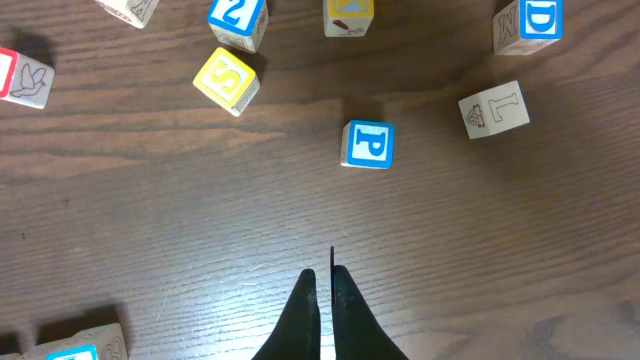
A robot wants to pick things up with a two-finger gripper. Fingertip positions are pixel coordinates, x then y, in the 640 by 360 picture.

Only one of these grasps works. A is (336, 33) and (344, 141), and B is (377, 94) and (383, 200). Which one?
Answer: B

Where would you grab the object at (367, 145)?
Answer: [[326, 145], [398, 149]]

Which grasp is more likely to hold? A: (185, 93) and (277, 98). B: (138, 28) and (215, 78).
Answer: A

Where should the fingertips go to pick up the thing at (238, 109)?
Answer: [[200, 65], [262, 111]]

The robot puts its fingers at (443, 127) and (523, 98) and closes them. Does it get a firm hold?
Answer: Yes

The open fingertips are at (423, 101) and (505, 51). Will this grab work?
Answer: No

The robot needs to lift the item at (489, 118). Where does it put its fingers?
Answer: [[439, 131], [521, 83]]

